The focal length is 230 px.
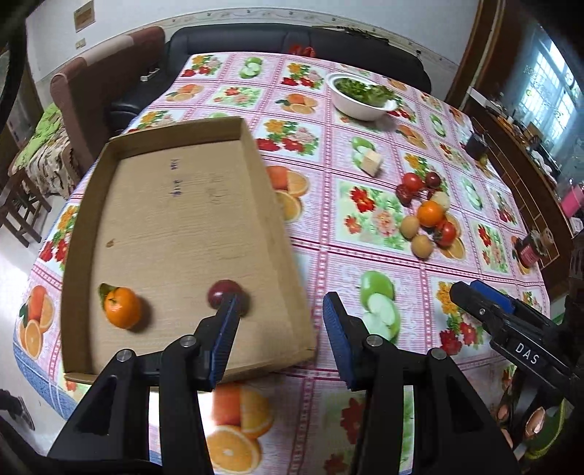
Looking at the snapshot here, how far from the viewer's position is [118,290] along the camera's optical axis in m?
0.14

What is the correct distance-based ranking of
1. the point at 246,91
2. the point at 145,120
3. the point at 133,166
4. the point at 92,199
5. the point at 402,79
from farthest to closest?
the point at 402,79 → the point at 246,91 → the point at 145,120 → the point at 133,166 → the point at 92,199

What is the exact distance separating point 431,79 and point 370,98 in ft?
4.79

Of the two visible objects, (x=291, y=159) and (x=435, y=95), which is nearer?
(x=291, y=159)

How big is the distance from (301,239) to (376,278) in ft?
0.29

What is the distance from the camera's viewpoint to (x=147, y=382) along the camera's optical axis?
6.2cm

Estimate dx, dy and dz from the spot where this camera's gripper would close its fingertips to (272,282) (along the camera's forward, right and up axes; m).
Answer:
(0.066, -0.007, -0.003)

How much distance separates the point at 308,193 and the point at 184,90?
15.22 inches

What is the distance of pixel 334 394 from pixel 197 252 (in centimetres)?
17.5

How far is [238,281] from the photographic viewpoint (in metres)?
0.19

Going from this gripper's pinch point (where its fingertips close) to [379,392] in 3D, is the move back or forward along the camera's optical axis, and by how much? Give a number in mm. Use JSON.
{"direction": "back", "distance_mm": 80}

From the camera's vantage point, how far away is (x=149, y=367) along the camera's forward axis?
0.06 m

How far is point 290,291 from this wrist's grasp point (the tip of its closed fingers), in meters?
0.05

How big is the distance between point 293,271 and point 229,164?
0.17 metres

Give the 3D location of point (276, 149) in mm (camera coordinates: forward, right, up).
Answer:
(301, -6, 127)

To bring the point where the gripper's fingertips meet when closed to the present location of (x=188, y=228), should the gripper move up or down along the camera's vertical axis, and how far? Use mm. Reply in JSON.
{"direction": "up", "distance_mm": 46}

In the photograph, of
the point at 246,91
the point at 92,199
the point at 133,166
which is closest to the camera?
the point at 92,199

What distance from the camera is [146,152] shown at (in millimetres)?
270

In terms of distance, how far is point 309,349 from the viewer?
5.42 inches

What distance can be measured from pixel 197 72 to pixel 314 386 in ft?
2.03

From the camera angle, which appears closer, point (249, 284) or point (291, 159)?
point (249, 284)

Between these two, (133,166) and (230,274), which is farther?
(133,166)

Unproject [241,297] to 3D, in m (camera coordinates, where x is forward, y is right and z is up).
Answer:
(0.187, -0.033, -0.050)

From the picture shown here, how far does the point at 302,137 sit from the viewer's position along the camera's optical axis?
32.1 centimetres

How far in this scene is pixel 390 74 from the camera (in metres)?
1.06

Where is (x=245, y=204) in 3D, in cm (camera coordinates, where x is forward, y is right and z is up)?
(23.9, -3.8, 3.8)

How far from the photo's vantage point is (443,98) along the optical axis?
3.671ft
